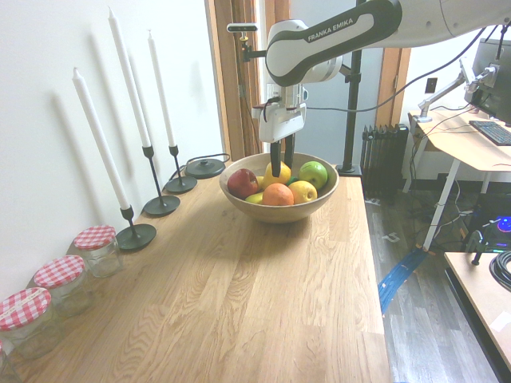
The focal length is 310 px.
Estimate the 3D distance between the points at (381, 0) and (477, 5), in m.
0.126
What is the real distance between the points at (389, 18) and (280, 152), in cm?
37.4
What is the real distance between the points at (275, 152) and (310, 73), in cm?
21.8
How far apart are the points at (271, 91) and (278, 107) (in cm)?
4.8
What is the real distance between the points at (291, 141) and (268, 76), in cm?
17.9
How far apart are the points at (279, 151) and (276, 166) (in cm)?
4.2
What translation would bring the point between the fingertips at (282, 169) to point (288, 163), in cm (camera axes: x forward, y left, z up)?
1.7, -1.9, 1.6
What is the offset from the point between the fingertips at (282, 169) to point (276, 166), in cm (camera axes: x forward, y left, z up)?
-4.1, 1.8, 0.5
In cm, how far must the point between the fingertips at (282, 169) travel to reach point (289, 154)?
4.6
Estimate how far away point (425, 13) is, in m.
0.457
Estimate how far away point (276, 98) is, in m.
0.717
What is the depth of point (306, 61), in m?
0.557
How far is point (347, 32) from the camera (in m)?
0.503
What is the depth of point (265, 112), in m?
0.684
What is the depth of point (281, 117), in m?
0.730
